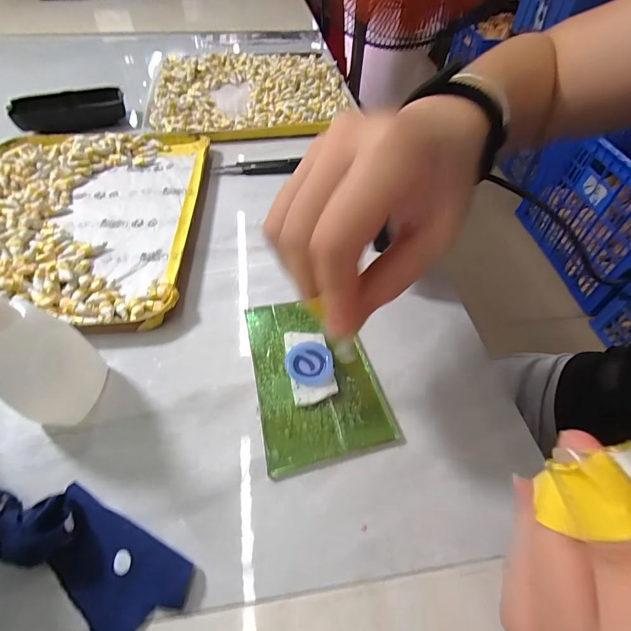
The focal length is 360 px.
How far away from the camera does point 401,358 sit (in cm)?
21.8

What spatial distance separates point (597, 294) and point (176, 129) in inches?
53.53

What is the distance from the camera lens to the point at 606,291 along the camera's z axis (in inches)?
45.27

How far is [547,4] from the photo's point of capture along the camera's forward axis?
143.8cm

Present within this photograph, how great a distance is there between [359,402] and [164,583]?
4.63 inches

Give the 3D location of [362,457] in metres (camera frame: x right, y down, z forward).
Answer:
(0.024, 0.073, 0.182)

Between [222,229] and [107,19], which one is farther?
[107,19]

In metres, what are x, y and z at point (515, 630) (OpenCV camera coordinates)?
(0.056, 0.088, 0.099)

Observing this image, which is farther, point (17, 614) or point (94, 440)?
point (94, 440)

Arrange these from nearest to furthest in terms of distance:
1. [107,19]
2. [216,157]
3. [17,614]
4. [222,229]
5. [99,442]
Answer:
1. [17,614]
2. [99,442]
3. [222,229]
4. [216,157]
5. [107,19]

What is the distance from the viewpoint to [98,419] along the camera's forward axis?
0.621 feet

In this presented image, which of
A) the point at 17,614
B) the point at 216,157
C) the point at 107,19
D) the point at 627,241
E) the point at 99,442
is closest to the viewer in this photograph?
the point at 17,614

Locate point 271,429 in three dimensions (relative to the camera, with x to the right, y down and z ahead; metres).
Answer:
(-0.023, 0.060, 0.188)

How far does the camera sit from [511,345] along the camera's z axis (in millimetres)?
1241

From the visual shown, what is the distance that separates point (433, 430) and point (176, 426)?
0.451 feet

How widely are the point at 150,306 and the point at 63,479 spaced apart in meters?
0.104

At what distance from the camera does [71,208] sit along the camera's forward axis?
0.300 metres

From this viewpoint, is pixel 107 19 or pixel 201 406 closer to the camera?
pixel 201 406

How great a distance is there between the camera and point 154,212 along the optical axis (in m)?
0.297

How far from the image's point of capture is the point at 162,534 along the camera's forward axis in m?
0.157

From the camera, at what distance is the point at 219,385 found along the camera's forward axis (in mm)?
204

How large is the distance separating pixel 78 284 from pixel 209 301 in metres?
0.087

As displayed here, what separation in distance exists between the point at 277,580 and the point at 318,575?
17mm
